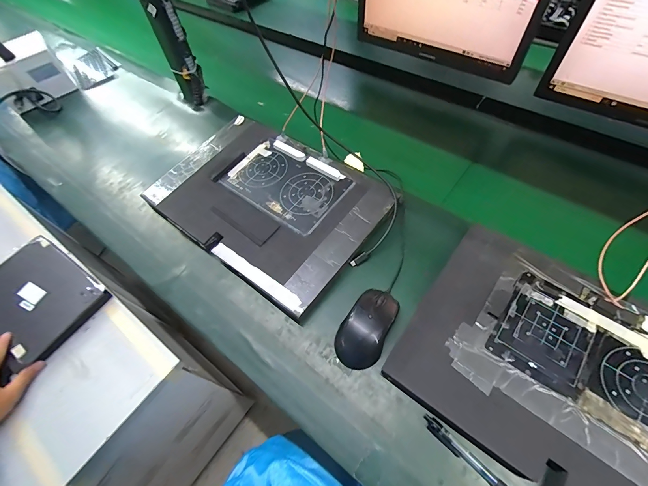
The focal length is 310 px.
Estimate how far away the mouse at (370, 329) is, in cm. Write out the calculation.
Edge pixels: (380, 290), (348, 368)
Actual span ~ 11.4 cm
Span in the image = sqrt((380 - 348)**2 + (368 - 290)**2) = 84 px
Distance = focal length * actual span / span in the image = 310 * 11.4 / 84 = 42.1 cm
